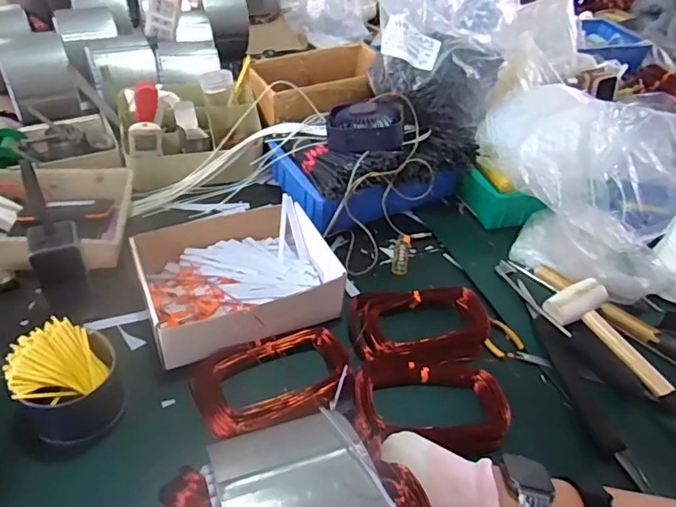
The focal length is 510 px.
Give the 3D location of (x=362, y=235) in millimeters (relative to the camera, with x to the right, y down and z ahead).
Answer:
(39, -29, 812)

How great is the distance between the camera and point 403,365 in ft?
2.09

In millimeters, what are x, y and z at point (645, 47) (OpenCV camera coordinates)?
(885, -592, 1489)

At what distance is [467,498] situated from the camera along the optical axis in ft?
1.25

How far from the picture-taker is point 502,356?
2.229 feet

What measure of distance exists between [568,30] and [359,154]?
59.0 centimetres

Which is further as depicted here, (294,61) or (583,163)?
(294,61)

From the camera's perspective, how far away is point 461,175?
35.45 inches

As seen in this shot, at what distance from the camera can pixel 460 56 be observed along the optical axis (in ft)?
2.73

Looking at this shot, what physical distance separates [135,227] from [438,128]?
1.742ft

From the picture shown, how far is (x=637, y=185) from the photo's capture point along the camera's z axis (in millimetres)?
841

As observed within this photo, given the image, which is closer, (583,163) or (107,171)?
(583,163)

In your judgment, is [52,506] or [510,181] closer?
[52,506]

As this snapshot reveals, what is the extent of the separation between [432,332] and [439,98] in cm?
39.1

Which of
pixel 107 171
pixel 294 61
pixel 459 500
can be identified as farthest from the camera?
pixel 294 61

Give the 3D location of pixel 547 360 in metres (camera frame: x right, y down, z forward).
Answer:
(0.276, 0.141, 0.678)

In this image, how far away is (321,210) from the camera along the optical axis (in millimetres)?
778

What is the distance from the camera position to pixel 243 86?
948 millimetres

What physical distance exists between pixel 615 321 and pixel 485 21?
1.653ft

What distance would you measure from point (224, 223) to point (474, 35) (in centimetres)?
52.0

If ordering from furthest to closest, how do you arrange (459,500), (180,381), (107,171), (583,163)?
(107,171) > (583,163) > (180,381) > (459,500)

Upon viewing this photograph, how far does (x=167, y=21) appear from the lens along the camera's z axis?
92.6cm

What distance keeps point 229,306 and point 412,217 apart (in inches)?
14.89
